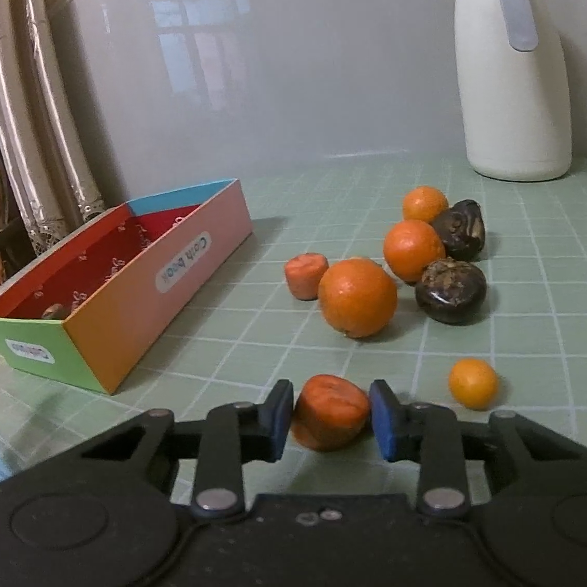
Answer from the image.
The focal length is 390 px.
<question>With fake shallow focus locked on the nearest part of the scene, which of the orange-red fruit at pixel 356,294 or the white thermos jug would look crisper?</question>
<answer>the orange-red fruit</answer>
<question>From which side should air be blown at the white thermos jug to move it away from the photo's middle, right or left?</question>
<answer>left</answer>
<question>If this photo were rotated 360 degrees, which side would the white thermos jug be on, left or right?</question>
<answer>right</answer>
<question>Would the small orange at pixel 471,381 need a longer hook than the white thermos jug to pull it in to the camera?</question>
<answer>no</answer>
<question>In normalised coordinates running from -1 at the left edge to +1 at the right edge, is the box at pixel 129,271's horizontal coordinate negative or positive?</question>
<answer>negative</answer>
<question>Is the statement that the orange-red fruit at pixel 356,294 outsizes the small orange at pixel 471,381 in real life untrue?</question>
<answer>no</answer>
